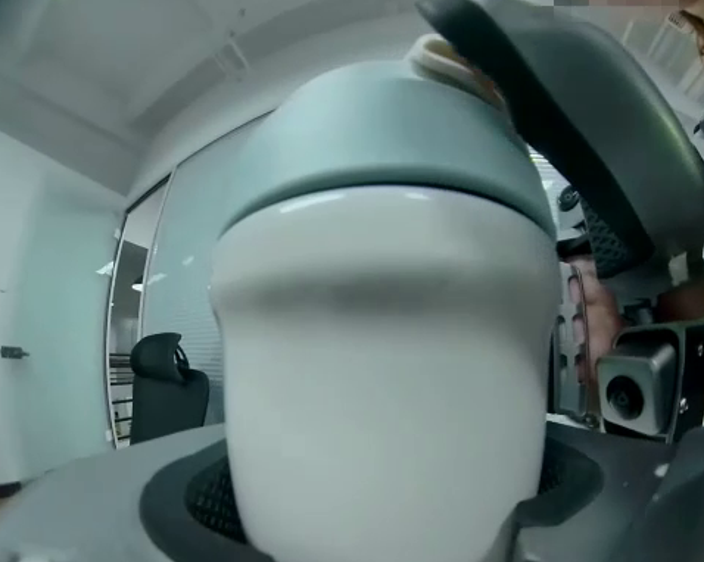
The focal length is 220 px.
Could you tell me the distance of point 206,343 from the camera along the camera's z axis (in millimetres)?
849

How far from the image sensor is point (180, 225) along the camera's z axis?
1.141 metres

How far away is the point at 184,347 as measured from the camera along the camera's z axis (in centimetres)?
89.4

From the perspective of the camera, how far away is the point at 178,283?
1.012 meters

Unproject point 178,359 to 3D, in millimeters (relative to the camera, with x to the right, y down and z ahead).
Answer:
(-676, 278, 724)

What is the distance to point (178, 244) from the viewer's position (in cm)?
109.6

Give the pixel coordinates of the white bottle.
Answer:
[385, 425]

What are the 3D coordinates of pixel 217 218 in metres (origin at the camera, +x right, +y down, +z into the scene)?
(-0.661, -0.318, 1.028)

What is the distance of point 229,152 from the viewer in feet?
3.887

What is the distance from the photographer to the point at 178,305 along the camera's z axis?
972 millimetres

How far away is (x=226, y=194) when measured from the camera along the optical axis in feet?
3.470
